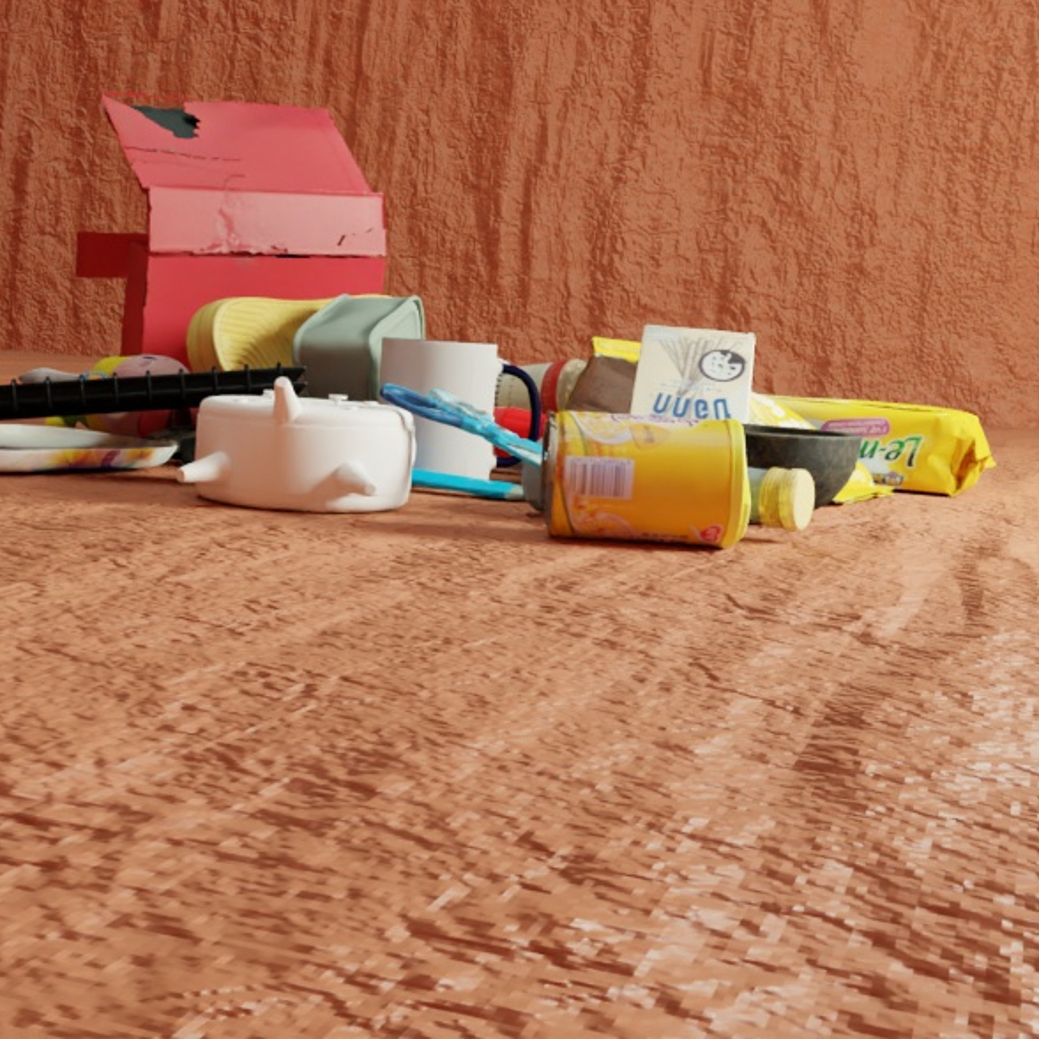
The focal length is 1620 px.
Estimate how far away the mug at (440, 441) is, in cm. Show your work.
Endpoints: (440, 340), (440, 473)
Real size ≈ 9.0 cm
Size in the image = 473 - 340 = 133 px
Depth = focal length × real size / size in the image = 1620 × 9.0 / 133 = 109.6 cm
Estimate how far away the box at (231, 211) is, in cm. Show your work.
Endpoints: (76, 236), (385, 234)
Real size ≈ 25.3 cm
Size in the image = √((385 - 76)² + (236 - 234)²) = 309 px
Depth = focal length × real size / size in the image = 1620 × 25.3 / 309 = 132.6 cm
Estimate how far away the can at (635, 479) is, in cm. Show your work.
Endpoints: (546, 472), (748, 484)
Real size ≈ 10.6 cm
Size in the image = √((748 - 546)² + (484 - 472)²) = 202 px
Depth = focal length × real size / size in the image = 1620 × 10.6 / 202 = 85.0 cm
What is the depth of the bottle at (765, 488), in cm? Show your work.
Endpoints: (522, 478), (814, 502)
Real size ≈ 16.8 cm
Size in the image = √((814 - 522)² + (502 - 478)²) = 293 px
Depth = focal length × real size / size in the image = 1620 × 16.8 / 293 = 92.9 cm
